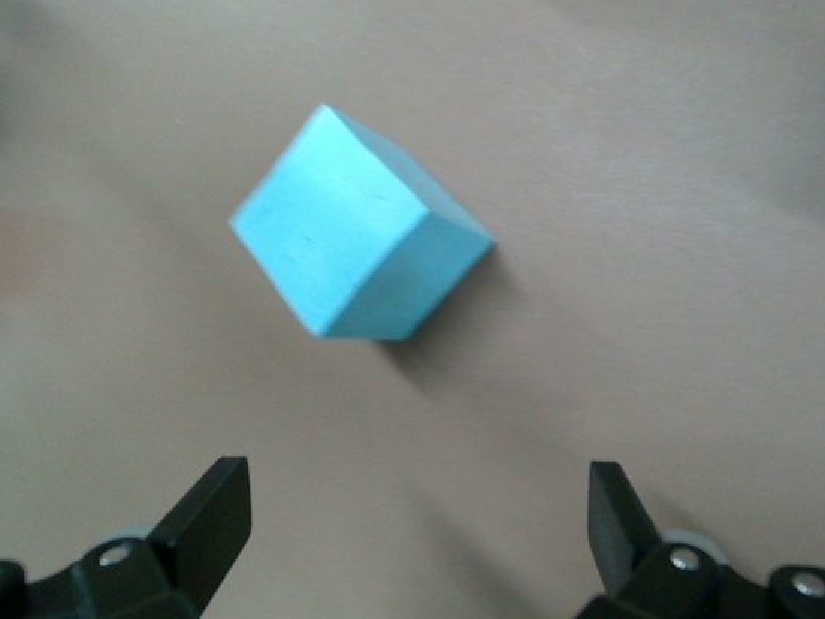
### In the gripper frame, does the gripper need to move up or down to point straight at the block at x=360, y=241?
Up.

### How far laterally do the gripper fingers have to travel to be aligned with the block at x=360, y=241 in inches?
Left by 0.9 inches.

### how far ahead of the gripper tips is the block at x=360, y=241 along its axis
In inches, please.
1.6 inches.

